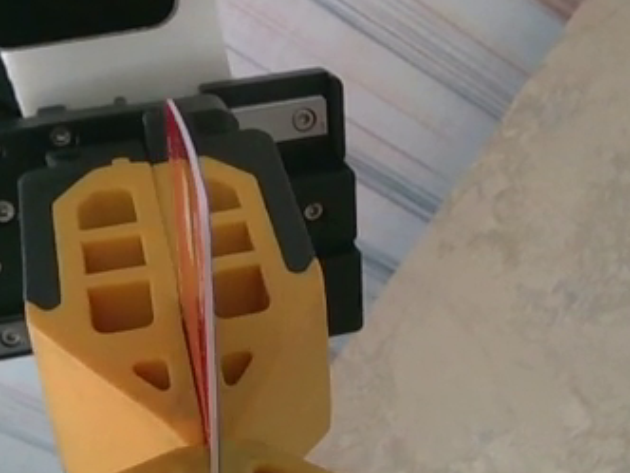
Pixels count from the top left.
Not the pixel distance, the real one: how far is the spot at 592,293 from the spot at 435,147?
Approximately 10.7 in
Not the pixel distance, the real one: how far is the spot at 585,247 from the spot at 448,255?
Approximately 5.7 in
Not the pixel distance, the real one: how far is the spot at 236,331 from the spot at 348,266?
Approximately 3.1 in
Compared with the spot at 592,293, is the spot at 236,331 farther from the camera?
Nope
